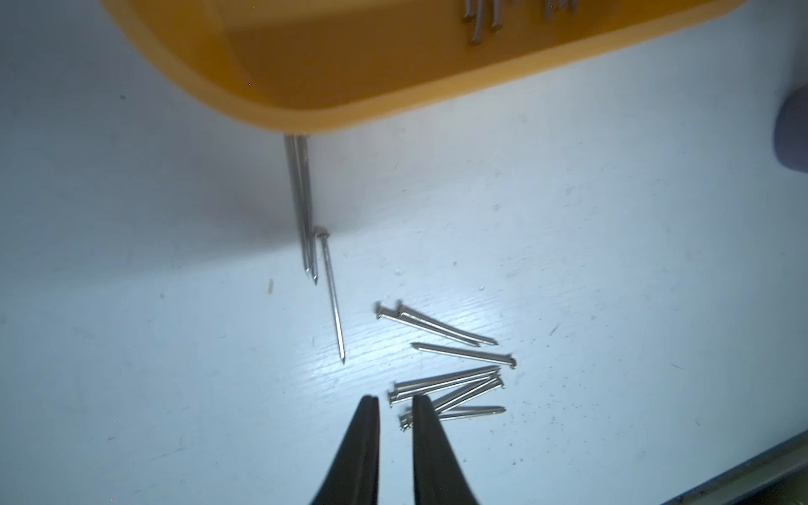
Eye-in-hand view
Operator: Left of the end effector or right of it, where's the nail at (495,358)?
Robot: right
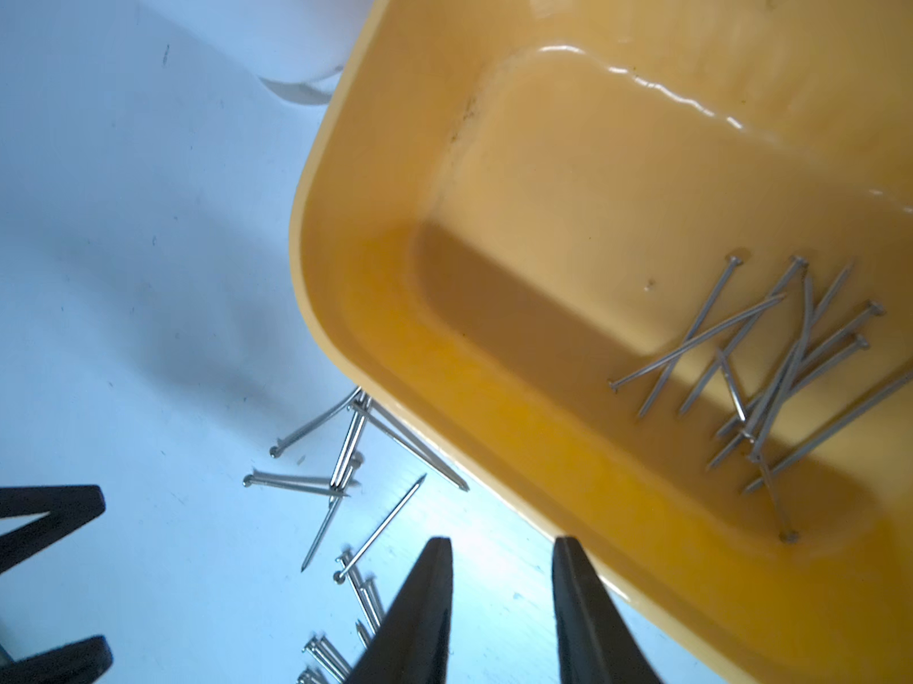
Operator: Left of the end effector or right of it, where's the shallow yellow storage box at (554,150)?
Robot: right
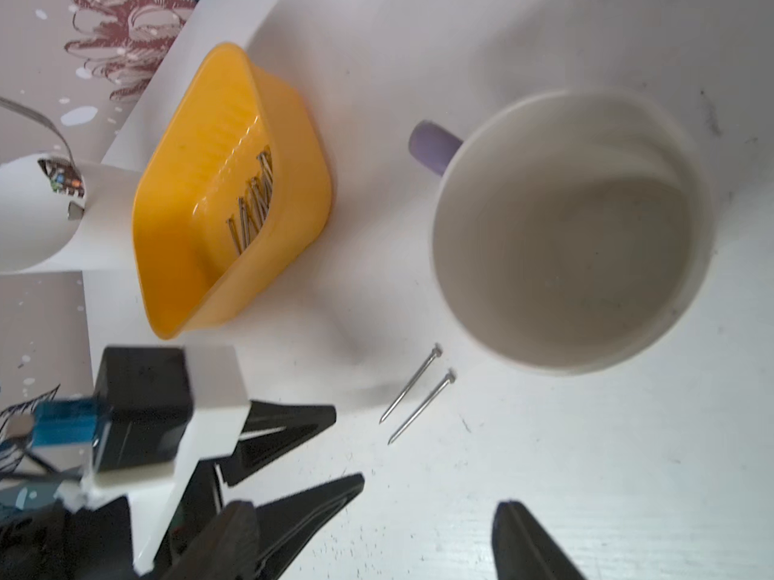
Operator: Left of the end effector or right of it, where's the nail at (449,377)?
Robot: right
